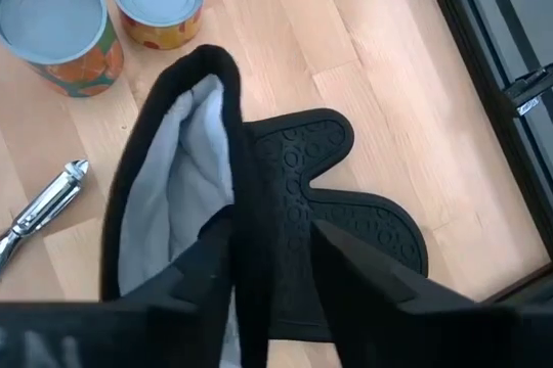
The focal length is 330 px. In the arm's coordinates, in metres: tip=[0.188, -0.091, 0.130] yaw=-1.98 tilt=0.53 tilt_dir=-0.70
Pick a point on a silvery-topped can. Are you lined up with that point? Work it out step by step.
Silvery-topped can: at (56, 32)
Going straight down, the gripper lands at: (226, 236)
Offset right in the image ≈ -0.107 m
Offset up in the image ≈ 0.118 m
Image right, in the arm's axes = (cos(yaw), sin(yaw)) = (cos(-1.98), sin(-1.98)) = (-0.398, -0.917)
Image up, in the arm's axes = (-sin(yaw), cos(yaw)) = (0.917, -0.398)
Move = offset right × image right + offset up × image up = -0.107 × (-0.398, -0.917) + 0.118 × (0.917, -0.398) = (0.151, 0.051) m
Target = tip + move = (0.188, -0.091) + (0.151, 0.051) = (0.339, -0.040) m
Length of the move = √(0.151² + 0.051²) = 0.159 m
Lined up (within 0.02 m)? 0.159 ≥ 0.02, so no
